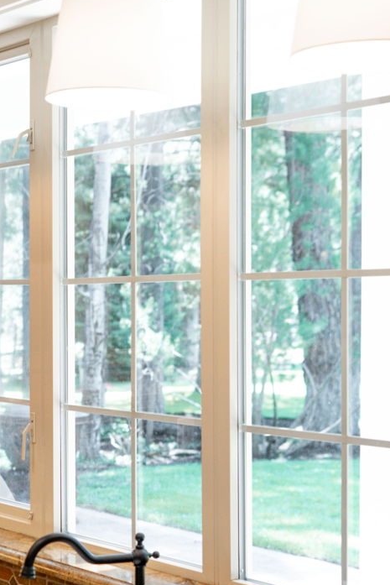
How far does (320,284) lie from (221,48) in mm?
576

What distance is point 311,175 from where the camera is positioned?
2268 millimetres

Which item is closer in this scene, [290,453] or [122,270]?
[290,453]

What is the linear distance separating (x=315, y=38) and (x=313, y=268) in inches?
28.2

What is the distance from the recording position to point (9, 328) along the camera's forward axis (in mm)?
3132

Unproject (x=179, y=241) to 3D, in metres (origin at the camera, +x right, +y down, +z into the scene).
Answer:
(-0.03, -0.11, 2.55)

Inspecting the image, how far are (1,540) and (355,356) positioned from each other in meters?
1.24

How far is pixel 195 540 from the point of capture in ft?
8.20

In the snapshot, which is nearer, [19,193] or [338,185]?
[338,185]

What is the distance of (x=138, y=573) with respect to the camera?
7.28 ft

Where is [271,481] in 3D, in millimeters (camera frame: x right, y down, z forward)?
(159, 393, 2335)

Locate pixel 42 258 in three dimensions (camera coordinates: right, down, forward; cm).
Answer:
(-40, -9, 295)

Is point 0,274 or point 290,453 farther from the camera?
point 0,274

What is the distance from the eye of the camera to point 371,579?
6.97 feet

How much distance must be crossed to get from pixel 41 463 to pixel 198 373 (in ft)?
2.21

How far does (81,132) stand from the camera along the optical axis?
2.88 meters

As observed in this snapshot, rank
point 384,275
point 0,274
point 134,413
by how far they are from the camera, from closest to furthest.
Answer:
point 384,275, point 134,413, point 0,274

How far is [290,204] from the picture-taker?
2308mm

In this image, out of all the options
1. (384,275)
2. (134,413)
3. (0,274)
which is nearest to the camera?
(384,275)

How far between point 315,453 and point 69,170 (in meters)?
1.10

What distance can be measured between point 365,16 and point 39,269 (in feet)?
5.11

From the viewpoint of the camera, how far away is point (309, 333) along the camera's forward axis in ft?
7.43

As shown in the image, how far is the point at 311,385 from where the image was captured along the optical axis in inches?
88.7
